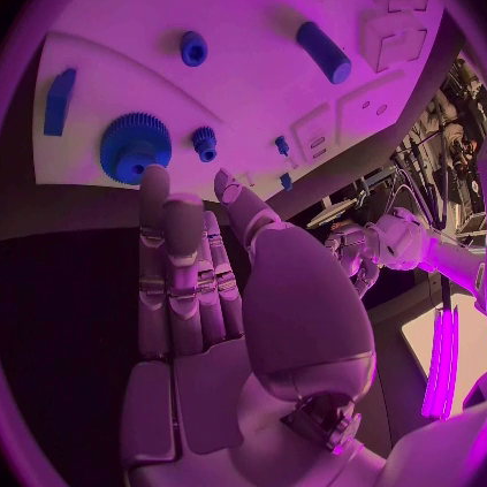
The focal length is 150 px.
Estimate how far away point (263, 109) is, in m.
0.12
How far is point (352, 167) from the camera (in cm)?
38.8
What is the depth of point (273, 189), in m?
0.31
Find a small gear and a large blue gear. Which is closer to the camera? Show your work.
Small gear: at (205, 143), depth ≈ 11.6 cm
Large blue gear: at (136, 146), depth ≈ 8.2 cm
Comparison: 8.2 < 11.6
Closer to the camera: large blue gear
